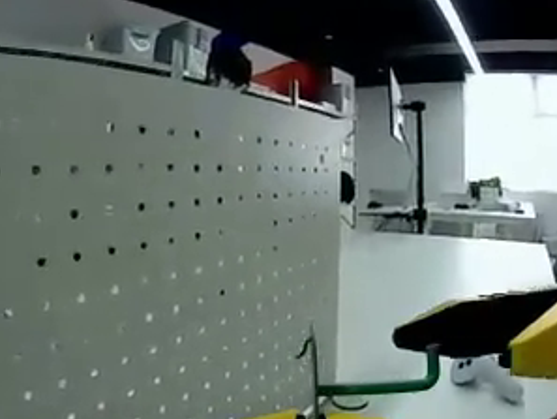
the white pegboard at [38, 331] range from camera: 19.4 centimetres.
pixel [426, 70] range from camera: 510.0 centimetres.
pixel [471, 389] range from camera: 48.2 centimetres.
pixel [77, 8] range from camera: 239.5 centimetres.
